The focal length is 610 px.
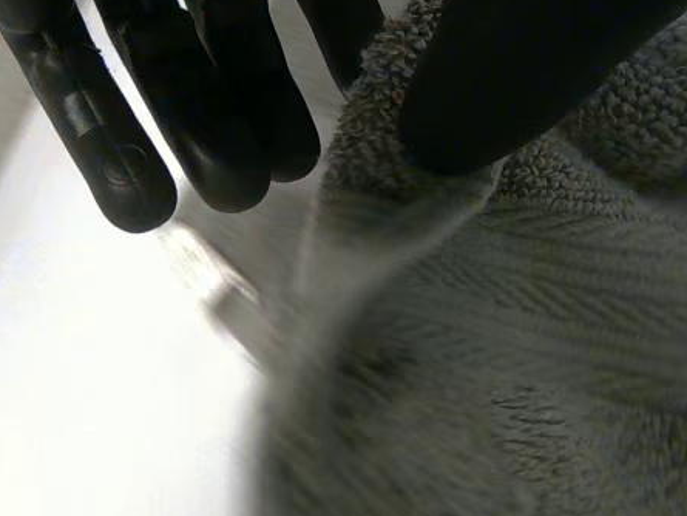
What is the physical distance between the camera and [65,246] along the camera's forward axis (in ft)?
1.438

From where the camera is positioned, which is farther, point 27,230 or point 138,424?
point 27,230

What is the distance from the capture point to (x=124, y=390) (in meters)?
0.338

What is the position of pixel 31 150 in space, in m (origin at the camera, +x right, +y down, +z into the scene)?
(-0.314, -0.108, 0.580)

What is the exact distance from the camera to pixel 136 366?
1.098 feet

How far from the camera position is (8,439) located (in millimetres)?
414

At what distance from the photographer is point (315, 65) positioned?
0.951 feet

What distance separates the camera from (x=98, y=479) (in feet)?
1.099

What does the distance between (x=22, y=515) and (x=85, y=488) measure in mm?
74

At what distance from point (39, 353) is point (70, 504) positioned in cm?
12.1

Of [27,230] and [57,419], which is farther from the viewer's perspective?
[27,230]

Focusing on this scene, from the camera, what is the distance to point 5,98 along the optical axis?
0.610 metres

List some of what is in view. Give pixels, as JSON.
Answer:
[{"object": "towel", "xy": [539, 353]}]

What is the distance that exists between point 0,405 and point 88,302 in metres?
0.128

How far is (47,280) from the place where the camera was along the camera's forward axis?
445mm

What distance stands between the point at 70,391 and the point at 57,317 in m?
0.064

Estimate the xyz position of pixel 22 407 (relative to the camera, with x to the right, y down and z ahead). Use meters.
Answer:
(-0.226, 0.105, 0.414)
